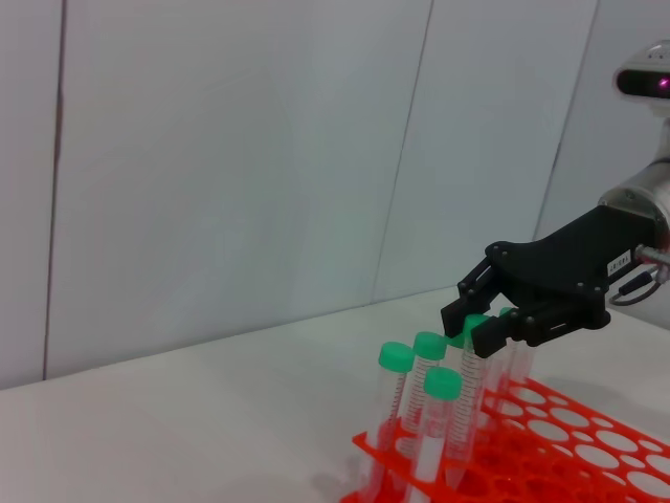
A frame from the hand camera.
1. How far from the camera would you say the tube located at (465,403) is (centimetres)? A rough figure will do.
~39cm
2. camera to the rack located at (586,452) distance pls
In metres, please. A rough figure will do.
~0.48m
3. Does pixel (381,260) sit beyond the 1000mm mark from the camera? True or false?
False
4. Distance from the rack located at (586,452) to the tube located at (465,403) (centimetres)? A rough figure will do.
~15cm
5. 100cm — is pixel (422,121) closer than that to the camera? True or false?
True
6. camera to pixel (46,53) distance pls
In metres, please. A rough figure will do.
~0.45m
